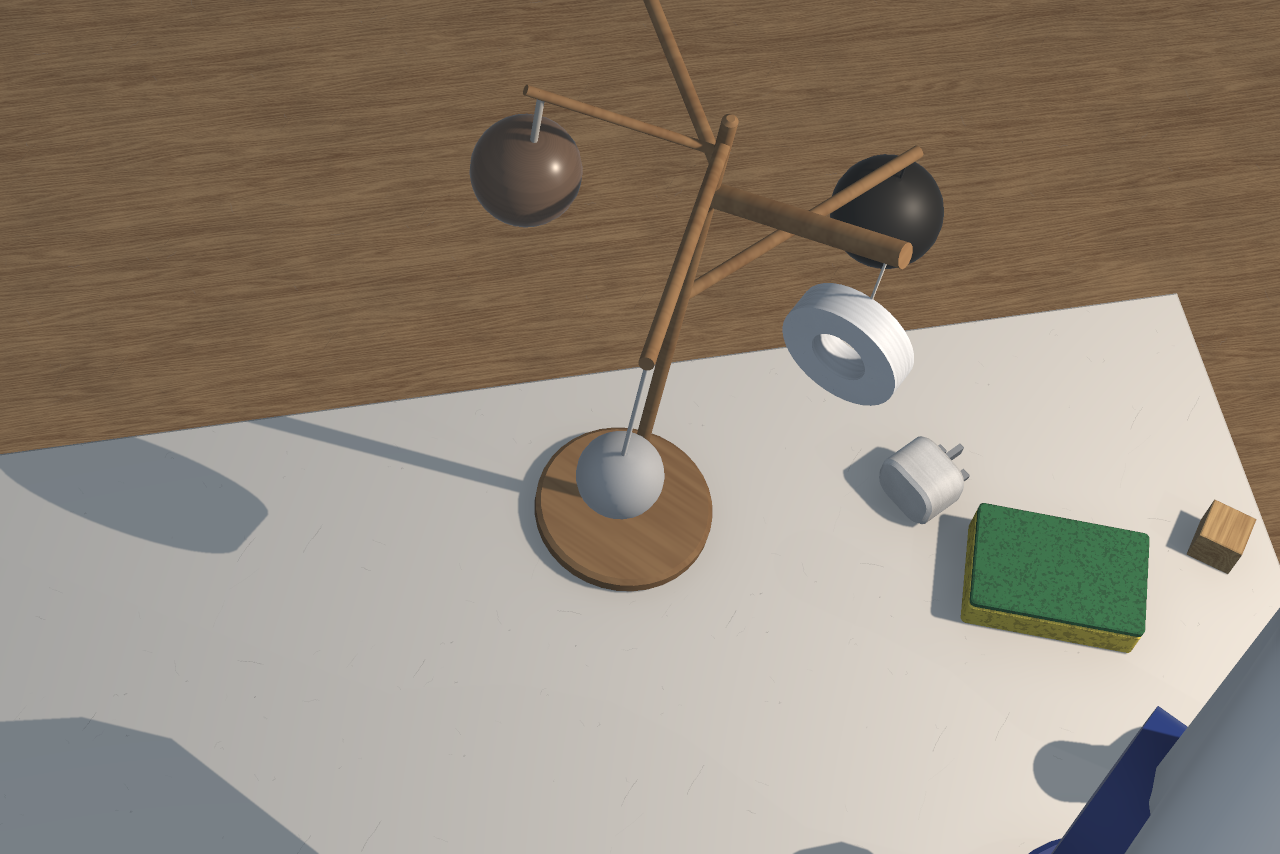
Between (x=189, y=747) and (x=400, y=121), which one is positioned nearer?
(x=189, y=747)

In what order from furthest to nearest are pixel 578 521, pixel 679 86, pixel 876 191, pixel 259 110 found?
1. pixel 259 110
2. pixel 578 521
3. pixel 876 191
4. pixel 679 86

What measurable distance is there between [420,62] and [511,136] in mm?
1633

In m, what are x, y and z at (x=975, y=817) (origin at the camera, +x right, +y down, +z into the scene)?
(0.201, 0.234, 1.613)

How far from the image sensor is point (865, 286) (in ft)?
9.403

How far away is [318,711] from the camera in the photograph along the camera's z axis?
62.62 inches

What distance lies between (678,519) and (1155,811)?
56.3 cm

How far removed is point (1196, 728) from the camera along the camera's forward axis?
1326 millimetres

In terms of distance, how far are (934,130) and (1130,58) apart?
0.265 meters

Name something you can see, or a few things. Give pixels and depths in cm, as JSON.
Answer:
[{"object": "sponge", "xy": [1055, 578], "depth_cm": 166.6}]

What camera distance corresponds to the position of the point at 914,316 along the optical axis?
2856mm

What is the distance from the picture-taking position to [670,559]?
165.5 centimetres

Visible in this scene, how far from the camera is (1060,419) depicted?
5.772ft

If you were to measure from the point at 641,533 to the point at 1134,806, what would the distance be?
1.329 ft

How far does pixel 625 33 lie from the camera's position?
2989mm

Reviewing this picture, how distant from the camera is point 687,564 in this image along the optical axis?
5.440 feet

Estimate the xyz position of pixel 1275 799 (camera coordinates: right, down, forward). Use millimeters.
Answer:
(263, 154, 1112)

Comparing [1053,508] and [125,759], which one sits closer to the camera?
[125,759]
